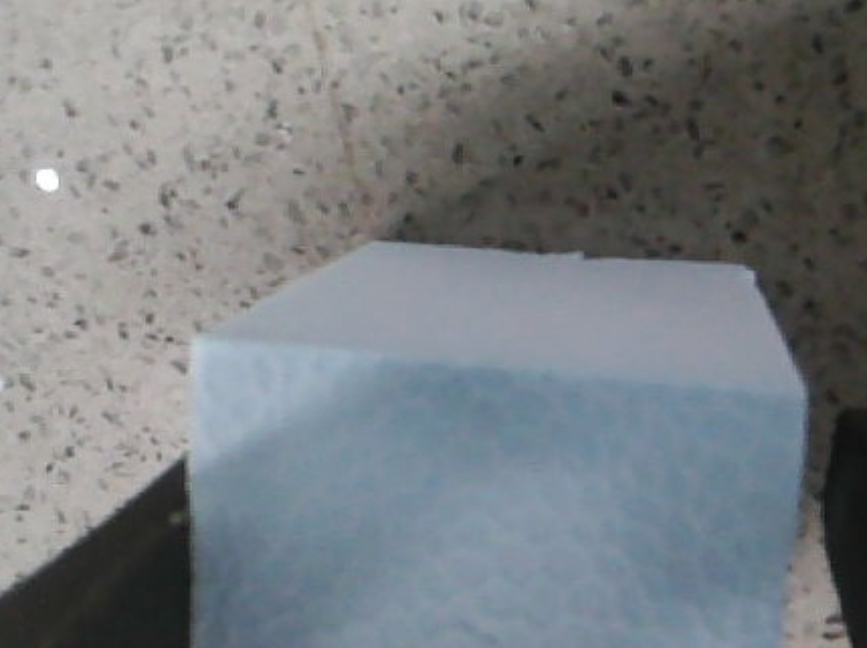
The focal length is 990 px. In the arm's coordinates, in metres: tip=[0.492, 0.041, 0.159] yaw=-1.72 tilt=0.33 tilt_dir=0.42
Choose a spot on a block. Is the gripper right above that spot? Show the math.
Block: at (498, 517)
Going straight down, the gripper lands at: (555, 502)
Offset right in the image ≈ -0.002 m
Offset up in the image ≈ 0.006 m
Image right, in the arm's axes = (cos(yaw), sin(yaw)) = (cos(-1.72), sin(-1.72)) = (-0.149, -0.989)
Image up, in the arm's axes = (-sin(yaw), cos(yaw)) = (0.989, -0.149)
Move = offset right × image right + offset up × image up = -0.002 × (-0.149, -0.989) + 0.006 × (0.989, -0.149) = (0.006, 0.001) m
New position = tip + move = (0.492, 0.041) + (0.006, 0.001) = (0.498, 0.042) m
Distance to move = √(0.006² + 0.001²) = 0.006 m
Lined up (within 0.02 m)? 0.006 < 0.02, so yes
